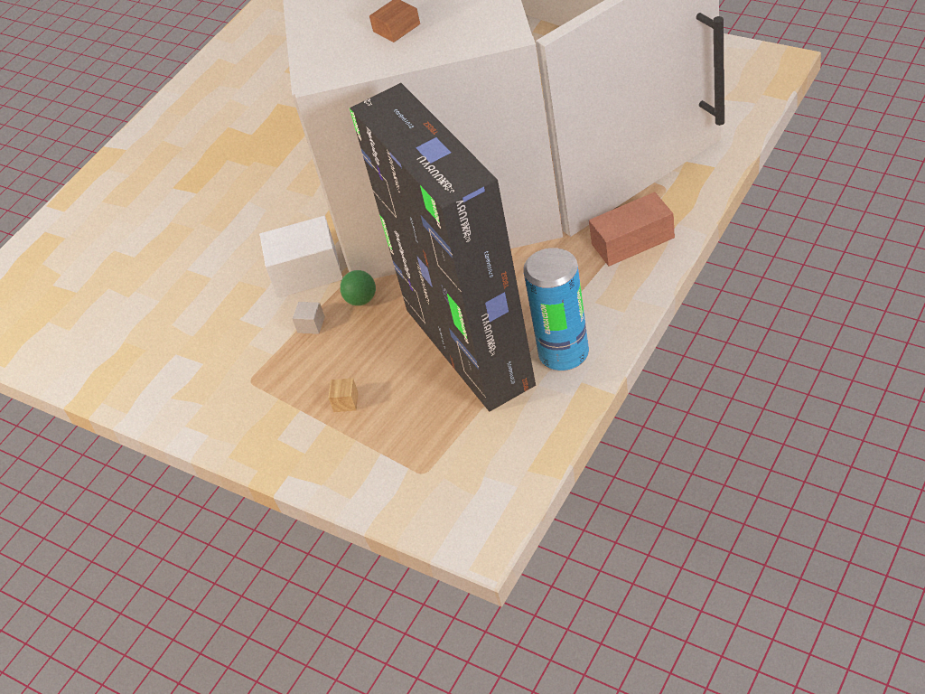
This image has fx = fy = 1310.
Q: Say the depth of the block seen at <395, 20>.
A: The block seen at <395, 20> sits about 131 centimetres away.
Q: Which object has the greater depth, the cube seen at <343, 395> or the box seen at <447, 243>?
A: The cube is more distant.
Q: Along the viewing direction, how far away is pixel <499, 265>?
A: 121 centimetres, roughly.
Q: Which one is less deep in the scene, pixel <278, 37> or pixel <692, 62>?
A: Pixel <692, 62> is nearer.
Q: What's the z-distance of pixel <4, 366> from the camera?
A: I'd say 149 centimetres.
